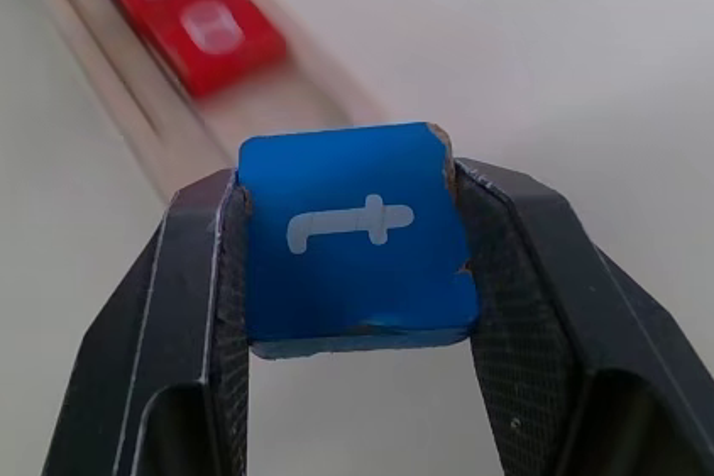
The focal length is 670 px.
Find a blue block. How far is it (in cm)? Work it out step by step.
Location: (361, 236)
Edge pixels: (349, 129), (366, 347)
Apparent span = sqrt((366 - 349)^2 + (347 - 129)^2) = 219 px
Real span ≈ 3.2 cm
Depth = focal length * real span / apparent span = 670 * 3.2 / 219 = 9.8 cm
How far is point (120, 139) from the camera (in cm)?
18.3
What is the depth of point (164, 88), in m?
0.189
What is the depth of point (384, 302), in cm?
8.6
